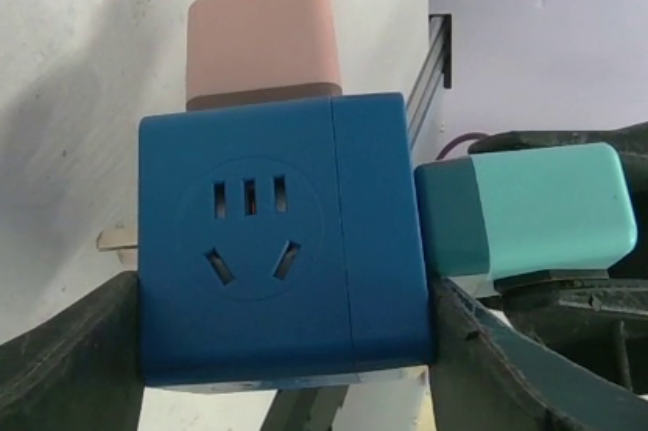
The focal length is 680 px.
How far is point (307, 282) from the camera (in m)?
0.132
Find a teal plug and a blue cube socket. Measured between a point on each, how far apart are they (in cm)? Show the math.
Teal plug: pixel (527, 213), depth ≈ 14.1 cm
Blue cube socket: pixel (284, 294), depth ≈ 13.1 cm
Difference across the image ≈ 5.3 cm
Depth difference = 14.1 − 13.1 = 1.0 cm
Straight-line distance = √(difference across the image² + depth difference²) = √(5.3² + 1.0²) = 5.4 cm
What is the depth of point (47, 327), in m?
0.109
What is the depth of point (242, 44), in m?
0.176
